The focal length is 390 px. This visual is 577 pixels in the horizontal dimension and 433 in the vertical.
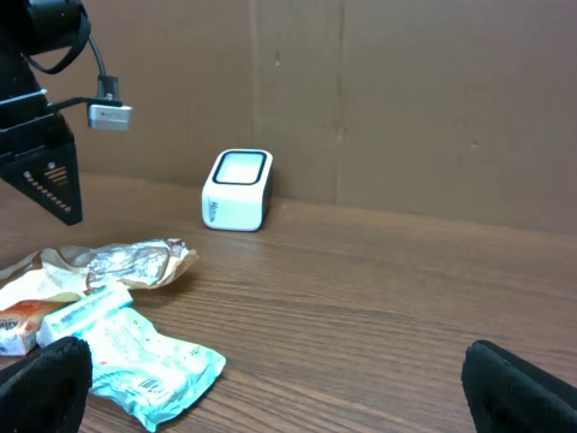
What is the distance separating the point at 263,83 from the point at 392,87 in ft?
0.66

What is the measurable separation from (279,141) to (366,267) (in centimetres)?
27.8

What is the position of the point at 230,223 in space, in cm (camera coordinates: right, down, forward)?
(-8.4, 0.9, 56.0)

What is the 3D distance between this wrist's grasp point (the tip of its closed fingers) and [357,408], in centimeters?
23.8

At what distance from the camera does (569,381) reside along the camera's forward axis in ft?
1.05

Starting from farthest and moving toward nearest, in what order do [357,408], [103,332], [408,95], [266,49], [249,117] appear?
[249,117]
[266,49]
[408,95]
[103,332]
[357,408]

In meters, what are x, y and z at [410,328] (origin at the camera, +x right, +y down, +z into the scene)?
(0.118, 0.108, 0.379)

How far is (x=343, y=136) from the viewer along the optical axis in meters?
0.61

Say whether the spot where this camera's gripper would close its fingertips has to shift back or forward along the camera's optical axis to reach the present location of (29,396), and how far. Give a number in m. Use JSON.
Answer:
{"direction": "back", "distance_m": 0.023}

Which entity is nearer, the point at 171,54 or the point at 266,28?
the point at 266,28

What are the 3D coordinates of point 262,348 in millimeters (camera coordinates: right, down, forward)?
(-24, 120, 356)

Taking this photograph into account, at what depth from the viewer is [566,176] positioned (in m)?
0.52

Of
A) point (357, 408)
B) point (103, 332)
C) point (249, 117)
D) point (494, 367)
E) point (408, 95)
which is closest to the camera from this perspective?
point (494, 367)

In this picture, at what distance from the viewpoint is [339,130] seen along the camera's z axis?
60.8cm

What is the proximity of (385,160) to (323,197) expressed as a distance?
0.395ft

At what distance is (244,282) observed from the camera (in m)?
0.45

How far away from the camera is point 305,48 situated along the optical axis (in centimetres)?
57.6

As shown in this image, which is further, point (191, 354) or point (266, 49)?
point (266, 49)

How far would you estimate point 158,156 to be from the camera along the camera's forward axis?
75.9cm

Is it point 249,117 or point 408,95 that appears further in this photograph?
point 249,117

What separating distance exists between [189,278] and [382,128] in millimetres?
352

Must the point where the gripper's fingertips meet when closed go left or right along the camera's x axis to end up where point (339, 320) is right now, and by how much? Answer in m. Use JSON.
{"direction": "right", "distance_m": 0.053}

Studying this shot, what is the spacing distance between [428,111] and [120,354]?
48.6 cm

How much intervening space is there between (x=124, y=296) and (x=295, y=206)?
34.6 cm

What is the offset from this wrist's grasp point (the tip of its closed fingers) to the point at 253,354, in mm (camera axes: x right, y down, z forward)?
(-29, 89, 255)

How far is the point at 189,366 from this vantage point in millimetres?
303

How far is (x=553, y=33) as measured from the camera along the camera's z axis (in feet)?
1.54
